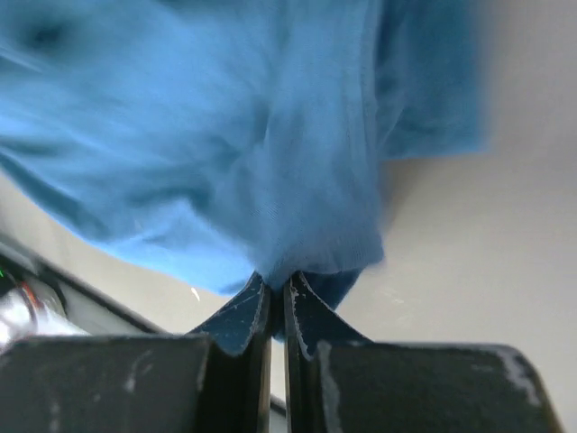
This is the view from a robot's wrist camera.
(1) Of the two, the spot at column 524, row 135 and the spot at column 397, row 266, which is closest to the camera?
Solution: spot at column 524, row 135
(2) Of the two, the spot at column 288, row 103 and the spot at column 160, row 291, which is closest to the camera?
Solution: spot at column 288, row 103
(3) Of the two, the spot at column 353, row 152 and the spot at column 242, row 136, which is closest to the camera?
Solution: spot at column 353, row 152
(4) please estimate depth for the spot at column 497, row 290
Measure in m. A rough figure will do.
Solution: 0.19
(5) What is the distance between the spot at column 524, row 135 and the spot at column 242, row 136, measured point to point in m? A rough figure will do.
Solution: 0.12
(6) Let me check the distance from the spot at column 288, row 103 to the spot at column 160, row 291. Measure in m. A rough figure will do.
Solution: 0.27
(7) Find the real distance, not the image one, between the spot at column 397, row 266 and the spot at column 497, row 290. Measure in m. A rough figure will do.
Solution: 0.05
